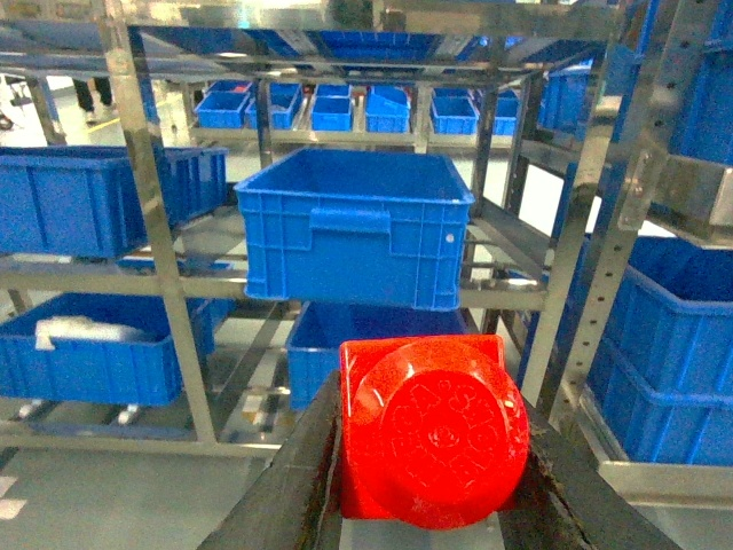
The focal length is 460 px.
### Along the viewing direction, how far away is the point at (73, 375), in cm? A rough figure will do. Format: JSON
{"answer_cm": 105}

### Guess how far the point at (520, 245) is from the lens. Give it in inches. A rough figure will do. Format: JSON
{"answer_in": 40}

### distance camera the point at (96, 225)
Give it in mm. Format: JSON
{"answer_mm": 802}

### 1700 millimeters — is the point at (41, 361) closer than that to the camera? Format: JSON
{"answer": true}

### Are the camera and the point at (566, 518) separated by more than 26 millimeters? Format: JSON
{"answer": true}

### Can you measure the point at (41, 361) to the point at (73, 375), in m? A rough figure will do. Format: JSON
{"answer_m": 0.07}

